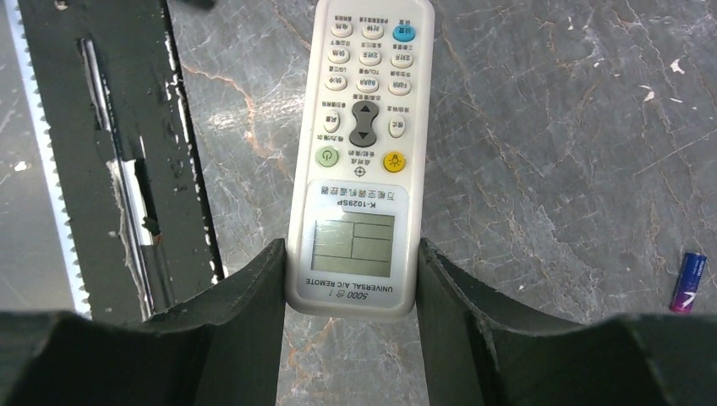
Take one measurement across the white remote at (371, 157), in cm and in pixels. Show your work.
Physical size ~ 4.7 cm
Edges: (298, 151), (424, 162)
Size in pixels = sqrt((424 - 298)**2 + (162 - 151)**2) = 126 px
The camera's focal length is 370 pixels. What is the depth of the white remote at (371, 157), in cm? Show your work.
Depth = focal length * physical size / size in pixels = 370 * 4.7 / 126 = 13.8 cm
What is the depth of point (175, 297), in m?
0.293
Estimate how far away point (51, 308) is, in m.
0.303
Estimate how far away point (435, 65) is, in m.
0.263
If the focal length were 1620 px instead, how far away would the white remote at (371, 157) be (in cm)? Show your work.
Depth = focal length * physical size / size in pixels = 1620 * 4.7 / 126 = 60.4 cm
